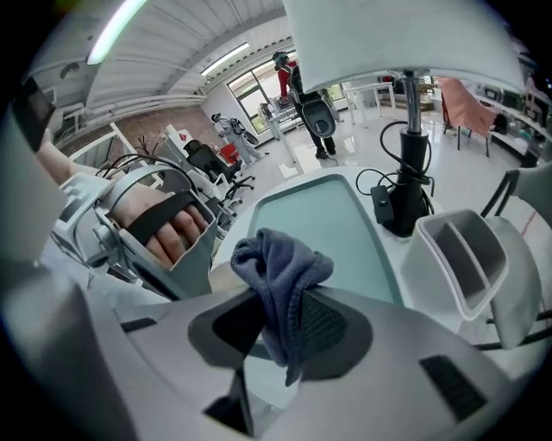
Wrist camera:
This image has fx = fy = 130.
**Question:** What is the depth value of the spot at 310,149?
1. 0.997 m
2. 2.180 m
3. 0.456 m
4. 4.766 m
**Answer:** 2.

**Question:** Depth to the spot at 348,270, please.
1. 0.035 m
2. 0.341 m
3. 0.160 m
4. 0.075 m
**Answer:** 3.

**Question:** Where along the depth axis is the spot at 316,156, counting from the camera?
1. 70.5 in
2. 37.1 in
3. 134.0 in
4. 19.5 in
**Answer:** 1.

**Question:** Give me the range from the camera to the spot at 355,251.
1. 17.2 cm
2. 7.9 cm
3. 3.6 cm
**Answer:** 1.

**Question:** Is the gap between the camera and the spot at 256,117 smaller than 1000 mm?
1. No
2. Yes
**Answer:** 1.

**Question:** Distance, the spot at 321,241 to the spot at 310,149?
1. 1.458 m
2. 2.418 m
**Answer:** 2.

